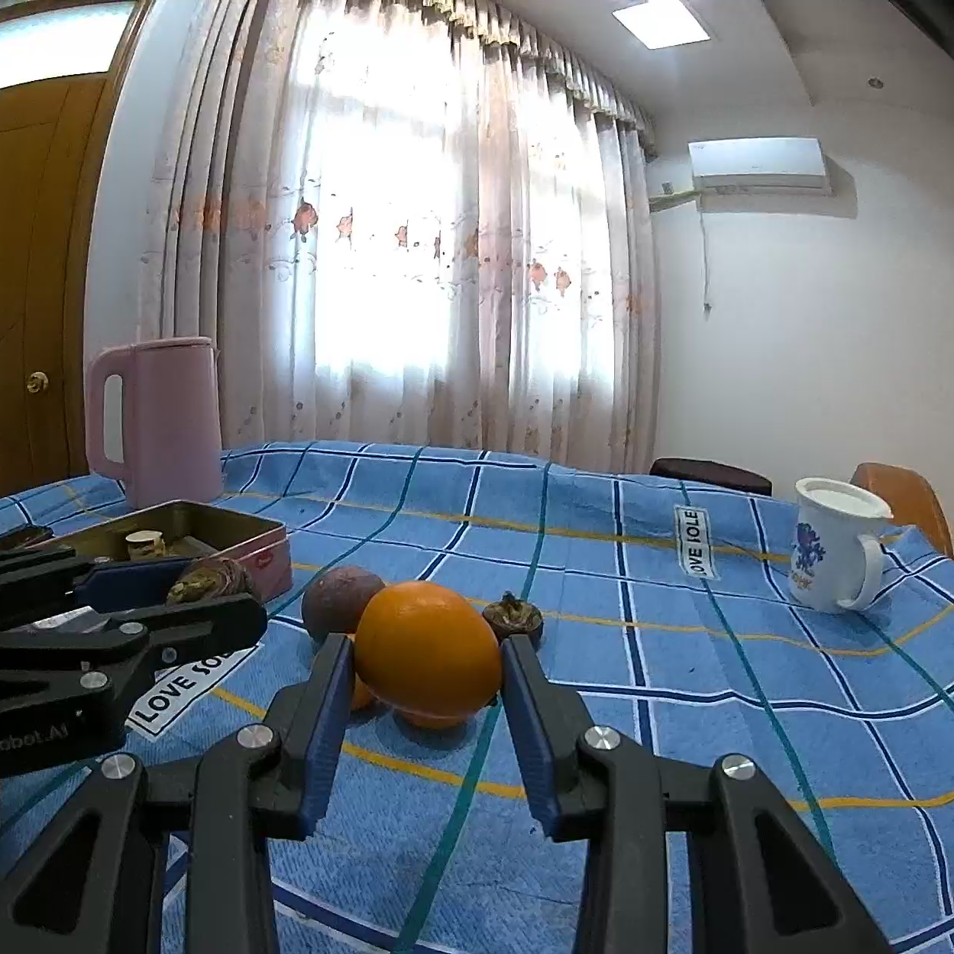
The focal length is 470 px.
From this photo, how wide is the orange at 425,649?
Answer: 3.8 cm
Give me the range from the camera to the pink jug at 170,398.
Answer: 50.0 cm
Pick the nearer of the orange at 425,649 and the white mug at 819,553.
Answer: The orange
